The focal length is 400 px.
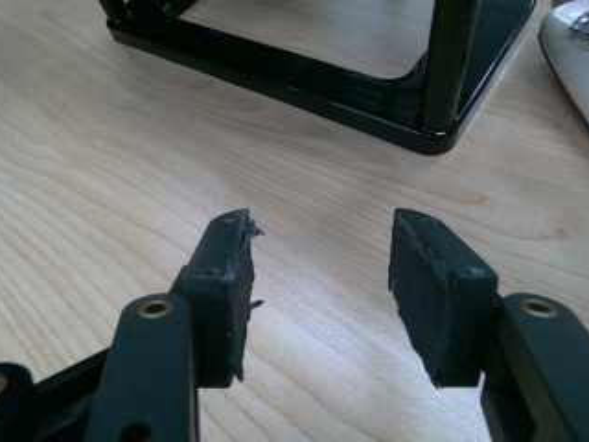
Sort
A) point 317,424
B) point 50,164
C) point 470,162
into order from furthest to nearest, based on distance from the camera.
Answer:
point 50,164, point 470,162, point 317,424

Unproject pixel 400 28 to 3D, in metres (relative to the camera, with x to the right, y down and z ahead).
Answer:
(0.068, -0.123, 0.256)

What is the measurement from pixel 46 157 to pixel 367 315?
0.217 meters

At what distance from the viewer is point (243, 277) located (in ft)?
0.286

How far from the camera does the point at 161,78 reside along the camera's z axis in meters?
0.270

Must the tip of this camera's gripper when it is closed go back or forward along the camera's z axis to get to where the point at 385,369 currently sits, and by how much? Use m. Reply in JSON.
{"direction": "forward", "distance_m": 0.039}

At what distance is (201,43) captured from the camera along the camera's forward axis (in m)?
0.264

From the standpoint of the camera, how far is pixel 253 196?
0.204m

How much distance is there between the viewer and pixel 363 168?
0.202m

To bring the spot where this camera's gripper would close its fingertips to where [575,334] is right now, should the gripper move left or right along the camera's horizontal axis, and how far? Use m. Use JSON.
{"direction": "right", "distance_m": 0.036}

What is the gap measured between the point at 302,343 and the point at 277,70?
0.514ft

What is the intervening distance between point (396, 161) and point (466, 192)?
3.7 centimetres

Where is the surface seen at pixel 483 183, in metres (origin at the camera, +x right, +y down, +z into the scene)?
(0.088, -0.018, 0.186)

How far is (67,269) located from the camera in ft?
0.653

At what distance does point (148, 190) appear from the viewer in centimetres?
21.8

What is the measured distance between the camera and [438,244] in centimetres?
8.3

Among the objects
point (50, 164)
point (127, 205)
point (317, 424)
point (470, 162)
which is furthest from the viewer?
point (50, 164)

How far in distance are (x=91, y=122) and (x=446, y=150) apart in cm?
21.8

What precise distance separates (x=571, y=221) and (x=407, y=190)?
0.069m

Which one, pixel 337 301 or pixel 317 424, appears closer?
pixel 317 424

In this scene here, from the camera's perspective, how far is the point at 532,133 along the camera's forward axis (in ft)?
0.645

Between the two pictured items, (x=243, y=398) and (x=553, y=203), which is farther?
(x=553, y=203)

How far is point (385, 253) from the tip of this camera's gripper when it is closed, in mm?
71

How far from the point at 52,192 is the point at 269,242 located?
138 mm

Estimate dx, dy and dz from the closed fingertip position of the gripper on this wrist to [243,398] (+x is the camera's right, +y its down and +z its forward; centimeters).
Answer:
(-2.7, 6.2, 4.1)

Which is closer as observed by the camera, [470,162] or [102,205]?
[470,162]

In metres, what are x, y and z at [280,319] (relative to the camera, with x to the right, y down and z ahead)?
(-0.006, 0.041, 0.168)
